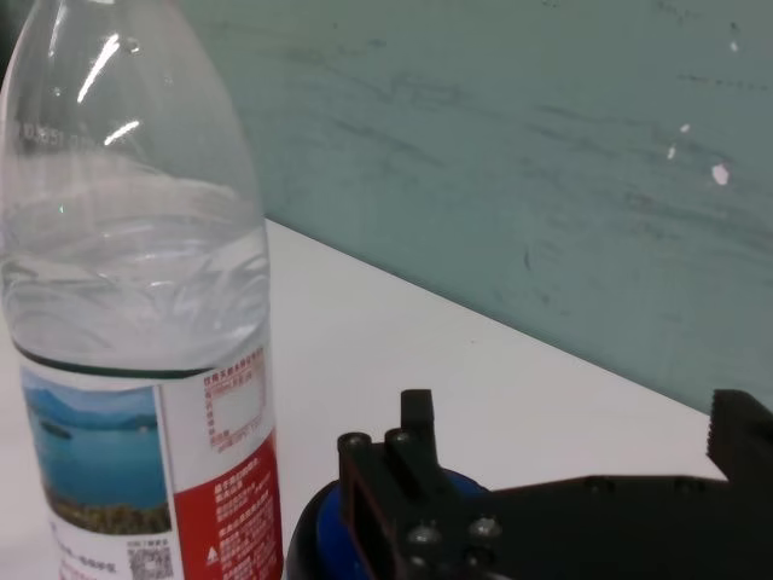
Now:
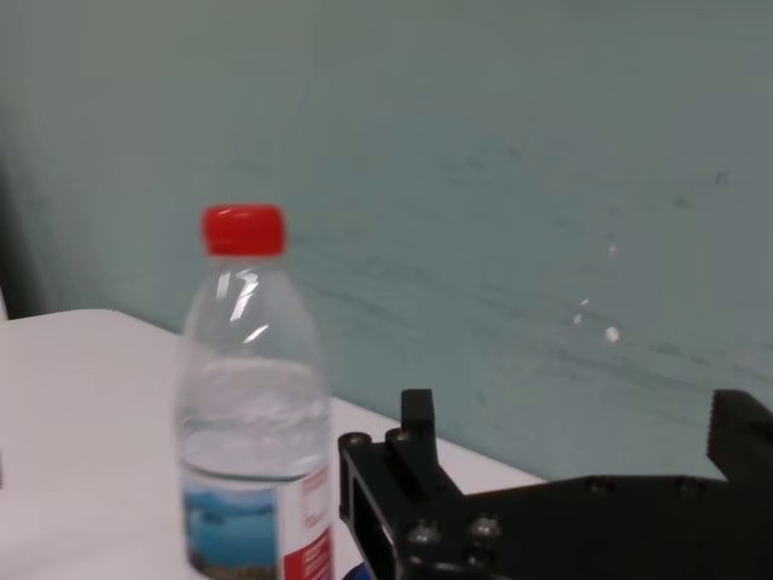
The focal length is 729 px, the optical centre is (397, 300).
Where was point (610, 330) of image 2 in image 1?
[717, 169]
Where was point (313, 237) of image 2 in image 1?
[326, 53]
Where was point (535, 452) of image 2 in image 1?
[596, 333]
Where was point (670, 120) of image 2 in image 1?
out of view
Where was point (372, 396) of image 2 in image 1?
[397, 258]
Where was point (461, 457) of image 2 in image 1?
[501, 335]
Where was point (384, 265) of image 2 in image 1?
[413, 87]
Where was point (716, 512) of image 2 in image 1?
on the gripper
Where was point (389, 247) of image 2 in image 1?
[419, 61]
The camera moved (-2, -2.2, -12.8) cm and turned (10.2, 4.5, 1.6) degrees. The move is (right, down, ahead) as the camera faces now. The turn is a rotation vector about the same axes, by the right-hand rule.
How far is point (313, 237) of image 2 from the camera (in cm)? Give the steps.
Same point in image 1: (326, 53)
Lens distortion: small
Corrected for the turn = (326, 53) rotated by (-10.2, -4.5, -1.6) degrees = (267, 192)
Disparity in x = 267 - 313 = -46 px
Pixels from centre = 267 - 397 = -130 px
Depth = (focal length · move right - pixels from centre · move ahead) / disparity = (729 · (-2) - (-130) · (-12.8)) / (-46) = (-1458 - 1664) / (-46) = -3122 / (-46) = 67.9 cm
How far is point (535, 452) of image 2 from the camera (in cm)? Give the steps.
Same point in image 1: (596, 333)
Lens distortion: small
Corrected for the turn = (596, 333) rotated by (-10.2, -4.5, -1.6) degrees = (542, 459)
Disparity in x = 542 - 535 = 7 px, too small to triangulate
Depth by eye ≈ 55.7 cm
